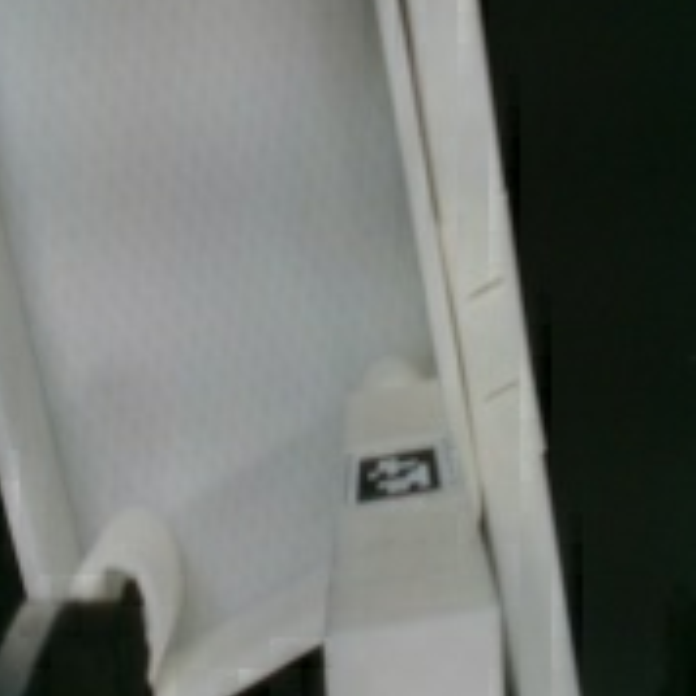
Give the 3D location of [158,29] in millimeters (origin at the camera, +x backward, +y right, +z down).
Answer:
(-214, -65, -62)

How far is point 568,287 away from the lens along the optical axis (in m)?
0.222

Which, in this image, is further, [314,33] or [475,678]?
[314,33]

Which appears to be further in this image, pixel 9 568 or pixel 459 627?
pixel 9 568

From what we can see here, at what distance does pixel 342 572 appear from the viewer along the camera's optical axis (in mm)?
120

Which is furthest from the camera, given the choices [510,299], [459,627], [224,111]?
[224,111]

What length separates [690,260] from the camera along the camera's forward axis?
0.219 m

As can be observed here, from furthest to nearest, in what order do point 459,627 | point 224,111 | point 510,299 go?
point 224,111 → point 510,299 → point 459,627

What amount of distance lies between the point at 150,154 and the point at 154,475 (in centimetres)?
6.7

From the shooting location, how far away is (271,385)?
22.9 centimetres

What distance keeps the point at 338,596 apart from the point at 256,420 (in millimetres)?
121

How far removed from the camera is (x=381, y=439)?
0.169 meters

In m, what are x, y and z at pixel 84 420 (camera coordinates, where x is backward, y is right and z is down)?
(-0.232, -0.097, 0.015)

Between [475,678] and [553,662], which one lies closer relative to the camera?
[475,678]

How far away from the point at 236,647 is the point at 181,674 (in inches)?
0.86

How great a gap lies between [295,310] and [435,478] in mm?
94

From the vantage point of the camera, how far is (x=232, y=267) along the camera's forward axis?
0.224 meters

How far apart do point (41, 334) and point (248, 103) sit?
89mm

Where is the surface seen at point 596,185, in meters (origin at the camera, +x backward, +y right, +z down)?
(-0.217, 0.089, -0.033)

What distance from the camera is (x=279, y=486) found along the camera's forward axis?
23.4 centimetres

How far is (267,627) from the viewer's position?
219 millimetres

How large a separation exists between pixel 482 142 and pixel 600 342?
0.070 m

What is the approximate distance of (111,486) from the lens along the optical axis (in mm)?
235
